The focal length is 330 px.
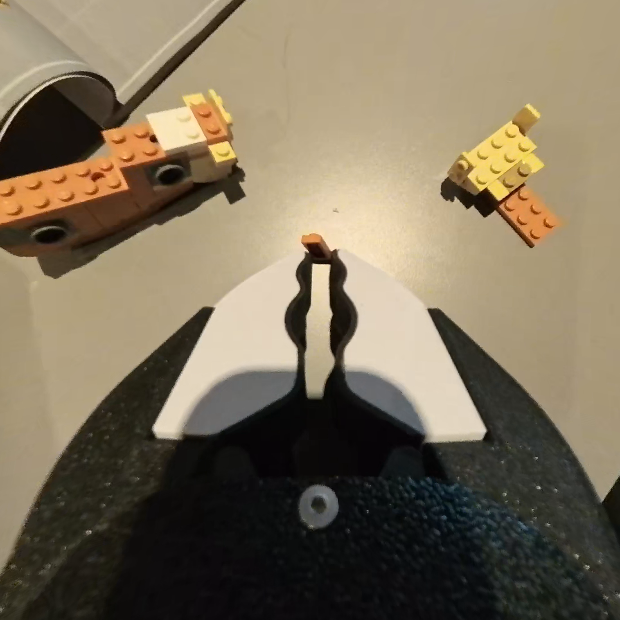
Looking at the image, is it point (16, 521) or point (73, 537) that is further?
point (16, 521)

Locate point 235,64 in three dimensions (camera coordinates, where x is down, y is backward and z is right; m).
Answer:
(-0.123, -0.154, -0.037)

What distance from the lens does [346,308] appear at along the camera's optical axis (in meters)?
0.10

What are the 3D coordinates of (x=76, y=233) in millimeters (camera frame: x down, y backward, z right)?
(-33, -137, -95)

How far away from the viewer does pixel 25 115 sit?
0.509ft

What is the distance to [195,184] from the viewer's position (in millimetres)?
151

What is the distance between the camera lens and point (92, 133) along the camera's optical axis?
0.15 meters

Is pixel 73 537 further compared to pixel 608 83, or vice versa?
pixel 608 83

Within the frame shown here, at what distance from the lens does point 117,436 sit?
2.60 inches

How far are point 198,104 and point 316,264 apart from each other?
7.9 cm

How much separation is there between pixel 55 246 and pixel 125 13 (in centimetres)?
12.2

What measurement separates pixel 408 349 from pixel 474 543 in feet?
0.13

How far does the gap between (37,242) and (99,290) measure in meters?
0.03

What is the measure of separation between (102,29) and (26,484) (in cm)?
20.8

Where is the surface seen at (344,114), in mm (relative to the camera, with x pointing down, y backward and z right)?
(-95, -149, 17)

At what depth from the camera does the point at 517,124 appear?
130mm

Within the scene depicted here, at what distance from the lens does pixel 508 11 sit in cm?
14.8

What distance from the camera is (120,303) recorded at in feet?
0.49

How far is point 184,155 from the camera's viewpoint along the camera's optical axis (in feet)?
0.40

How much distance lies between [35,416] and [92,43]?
0.572 ft
